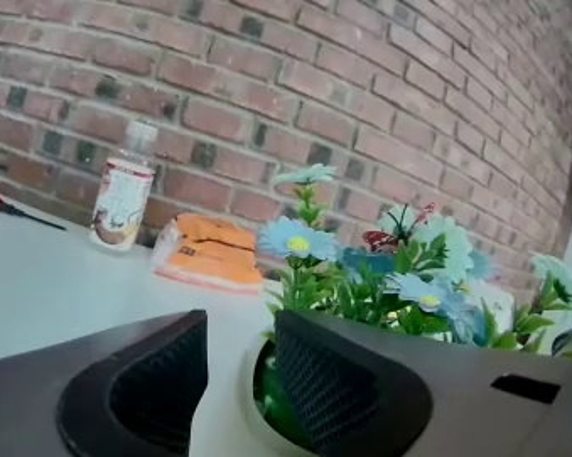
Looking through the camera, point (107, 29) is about 26.9 cm away.
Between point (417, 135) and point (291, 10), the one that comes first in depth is point (291, 10).
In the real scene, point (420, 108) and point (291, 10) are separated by 32.2 cm, point to point.
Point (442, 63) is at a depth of 46.5 cm.
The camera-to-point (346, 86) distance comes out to 41.7 cm.
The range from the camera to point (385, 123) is 46.0 cm.
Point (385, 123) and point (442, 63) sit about 22.6 cm from each other.
